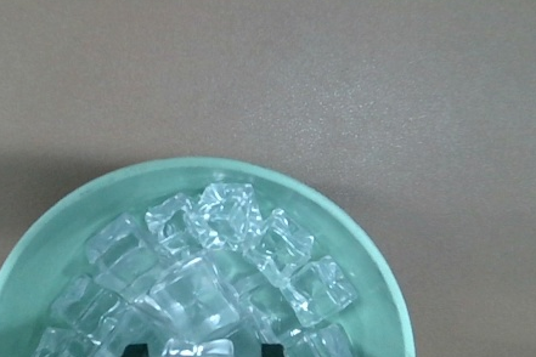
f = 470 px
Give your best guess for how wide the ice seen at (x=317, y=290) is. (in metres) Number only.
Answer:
0.021
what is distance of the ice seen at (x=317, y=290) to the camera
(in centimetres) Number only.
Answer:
16.6
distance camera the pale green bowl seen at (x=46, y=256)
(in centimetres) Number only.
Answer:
15.6
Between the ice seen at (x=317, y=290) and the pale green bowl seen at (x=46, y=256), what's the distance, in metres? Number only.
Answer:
0.093
